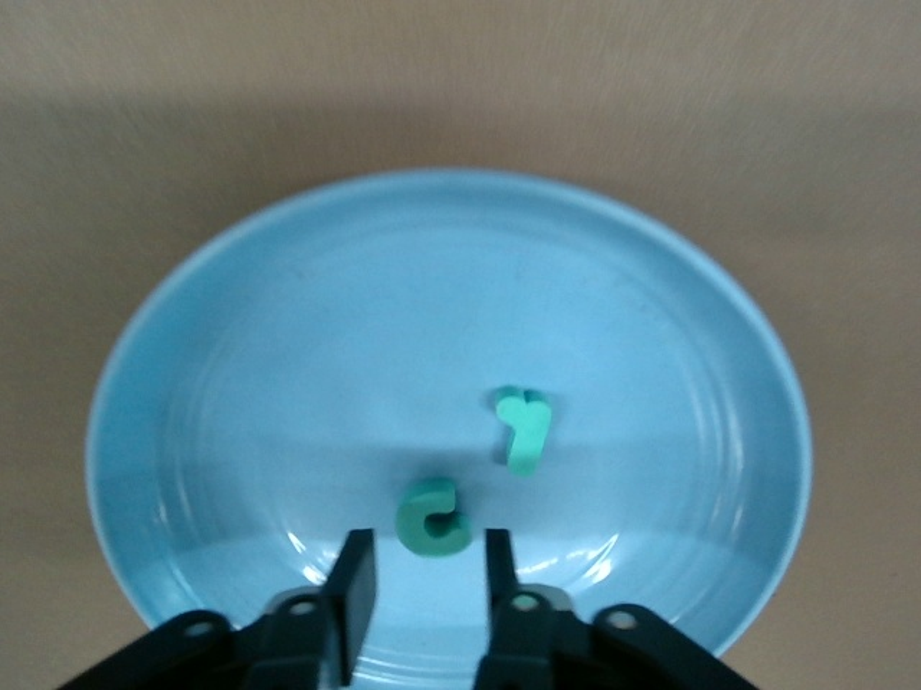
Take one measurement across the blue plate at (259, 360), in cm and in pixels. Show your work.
True size ~ 18.3 cm
Edge pixels: (88, 430), (810, 430)
Size in the image = 810 - 88 = 722 px
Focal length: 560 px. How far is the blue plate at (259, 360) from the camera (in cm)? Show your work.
Distance = focal length * true size / size in the image = 560 * 18.3 / 722 = 14.2 cm
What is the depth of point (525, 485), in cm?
17.6
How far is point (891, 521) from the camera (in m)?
0.19
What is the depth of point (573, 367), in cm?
15.9
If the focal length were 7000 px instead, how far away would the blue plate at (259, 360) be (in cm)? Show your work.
Distance = focal length * true size / size in the image = 7000 * 18.3 / 722 = 177.4 cm
